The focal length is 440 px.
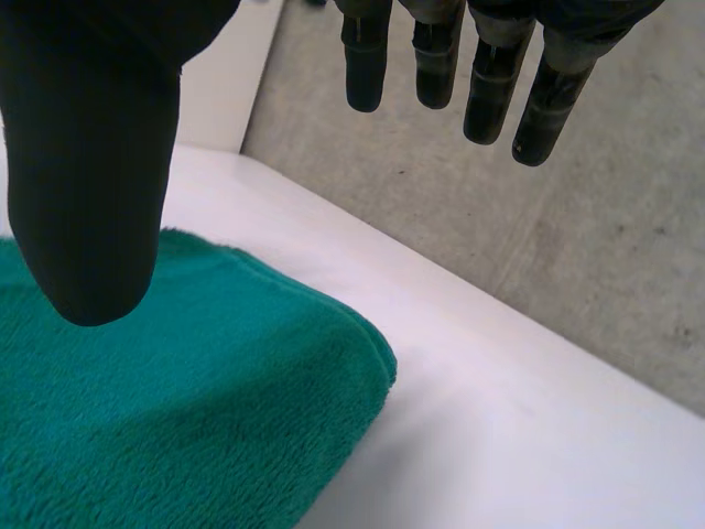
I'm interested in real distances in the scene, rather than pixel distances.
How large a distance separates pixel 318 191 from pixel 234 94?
243 millimetres

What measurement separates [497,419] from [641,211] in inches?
13.20

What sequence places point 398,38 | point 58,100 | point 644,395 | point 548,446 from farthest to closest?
point 398,38, point 644,395, point 548,446, point 58,100

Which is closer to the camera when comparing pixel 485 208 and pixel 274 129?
pixel 485 208

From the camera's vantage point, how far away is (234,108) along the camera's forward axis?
81.1cm

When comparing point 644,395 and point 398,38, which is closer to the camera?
point 644,395

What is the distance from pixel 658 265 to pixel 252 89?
2.339 feet

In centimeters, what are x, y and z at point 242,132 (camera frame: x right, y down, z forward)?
(-20.8, -25.2, 85.4)

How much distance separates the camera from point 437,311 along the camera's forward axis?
484 millimetres

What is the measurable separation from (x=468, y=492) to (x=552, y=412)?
159 millimetres

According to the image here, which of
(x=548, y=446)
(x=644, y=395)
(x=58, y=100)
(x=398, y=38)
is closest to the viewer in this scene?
(x=58, y=100)

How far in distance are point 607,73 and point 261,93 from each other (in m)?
0.593

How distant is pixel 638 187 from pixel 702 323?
0.165 m

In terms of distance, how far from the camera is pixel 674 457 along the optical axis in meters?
0.378

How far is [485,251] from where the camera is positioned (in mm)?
610

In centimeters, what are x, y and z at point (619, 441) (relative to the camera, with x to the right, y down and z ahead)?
(23.3, 15.5, 37.0)

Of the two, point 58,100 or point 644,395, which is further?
point 644,395

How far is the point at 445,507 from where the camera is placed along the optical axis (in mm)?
234

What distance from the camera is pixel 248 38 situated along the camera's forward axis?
2.510 feet

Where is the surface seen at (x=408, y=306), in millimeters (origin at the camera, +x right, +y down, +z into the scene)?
(64, 49, 466)

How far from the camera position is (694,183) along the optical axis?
1.541ft

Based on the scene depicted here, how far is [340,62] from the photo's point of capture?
733mm

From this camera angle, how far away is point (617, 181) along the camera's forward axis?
511 millimetres
